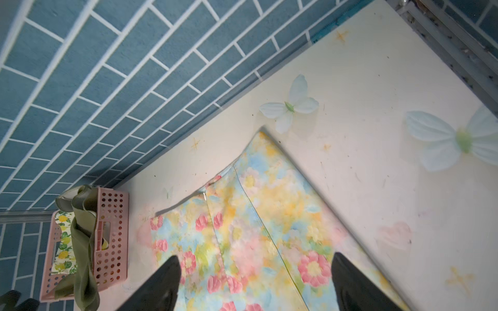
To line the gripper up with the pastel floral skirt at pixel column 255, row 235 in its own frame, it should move 0.6cm right and 17.6cm down.
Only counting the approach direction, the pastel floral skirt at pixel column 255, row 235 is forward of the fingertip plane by 17.5cm.
